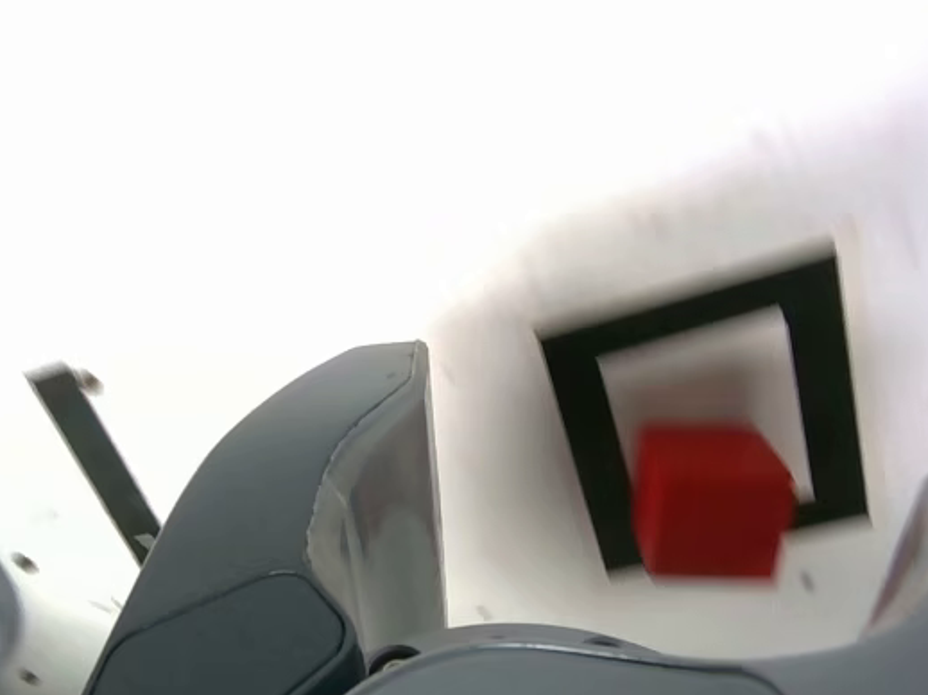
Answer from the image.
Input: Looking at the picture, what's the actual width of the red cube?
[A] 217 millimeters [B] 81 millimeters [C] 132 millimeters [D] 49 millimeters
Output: D
